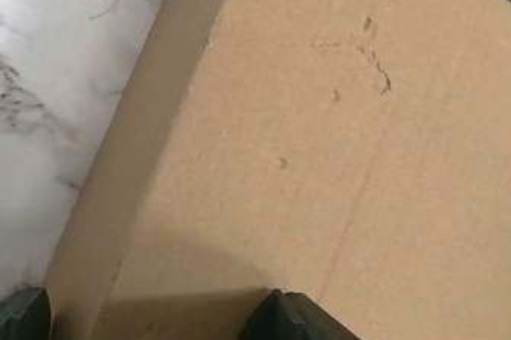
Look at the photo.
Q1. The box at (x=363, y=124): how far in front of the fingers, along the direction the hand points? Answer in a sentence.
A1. Projected onto the approach axis, the distance from the fingertips to the box comes to 3.7 cm.

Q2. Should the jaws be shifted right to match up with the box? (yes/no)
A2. Yes

